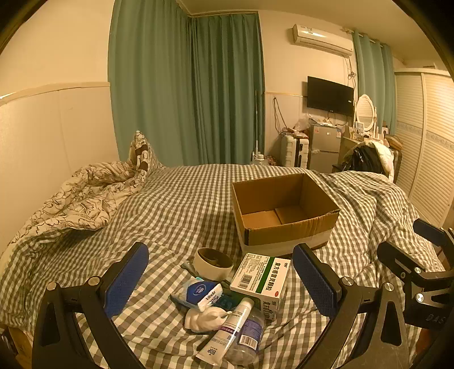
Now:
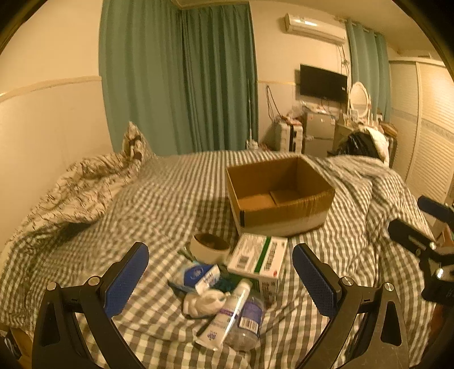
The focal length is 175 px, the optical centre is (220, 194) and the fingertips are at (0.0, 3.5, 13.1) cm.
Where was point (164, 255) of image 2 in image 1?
[167, 269]
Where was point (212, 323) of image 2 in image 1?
[213, 339]
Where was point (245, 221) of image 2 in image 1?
[249, 239]
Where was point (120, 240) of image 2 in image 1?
[123, 252]
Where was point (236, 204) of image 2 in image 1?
[240, 221]
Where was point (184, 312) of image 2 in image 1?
[185, 327]
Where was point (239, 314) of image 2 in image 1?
[239, 332]
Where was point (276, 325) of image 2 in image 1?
[275, 342]
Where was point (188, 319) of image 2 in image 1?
[189, 334]
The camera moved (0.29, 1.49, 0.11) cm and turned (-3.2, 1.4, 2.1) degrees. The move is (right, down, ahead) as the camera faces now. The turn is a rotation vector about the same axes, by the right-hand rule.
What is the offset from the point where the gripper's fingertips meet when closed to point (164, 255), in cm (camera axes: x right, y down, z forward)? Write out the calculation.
Match in image 1: (167, 269)
Lens distortion: too large to triangulate
Depth by eye ≈ 29.3 cm
Right of the camera ≈ -10.1 cm
Down from the camera ≈ 11.0 cm
Offset = (right, down, depth) - fingertips = (-10.1, 11.0, 29.3) - (0.0, 3.5, 13.1) = (-10.1, 7.5, 16.2) cm
Is that point where the fingertips would close? no
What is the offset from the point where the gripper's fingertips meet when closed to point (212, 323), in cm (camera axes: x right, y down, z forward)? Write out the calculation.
Match in image 1: (213, 339)
Lens distortion: too large to triangulate
Depth by eye ≈ 17.4 cm
Right of the camera ≈ -0.9 cm
Down from the camera ≈ 16.0 cm
Offset = (right, down, depth) - fingertips = (-0.9, 16.0, 17.4) - (0.0, 3.5, 13.1) = (-0.9, 12.5, 4.3) cm
Is that point where the fingertips would close? no
